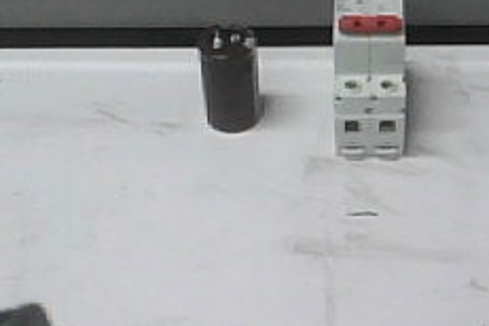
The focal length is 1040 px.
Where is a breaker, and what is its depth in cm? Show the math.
Position in the image: (367, 15)
Edges: (335, 73), (405, 73)
Apparent size = 405 - 335 = 70 px
True size ≈ 3.5 cm
Distance from the camera = focal length * true size / apparent size = 1040 * 3.5 / 70 = 52.0 cm
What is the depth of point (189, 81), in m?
0.585
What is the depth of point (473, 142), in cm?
54.2
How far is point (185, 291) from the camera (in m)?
0.470
